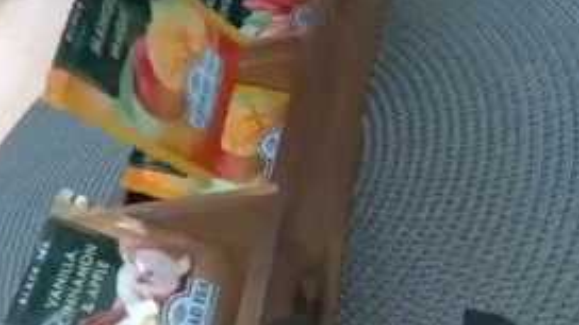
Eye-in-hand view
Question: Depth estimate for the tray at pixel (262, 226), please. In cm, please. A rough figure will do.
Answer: 23 centimetres

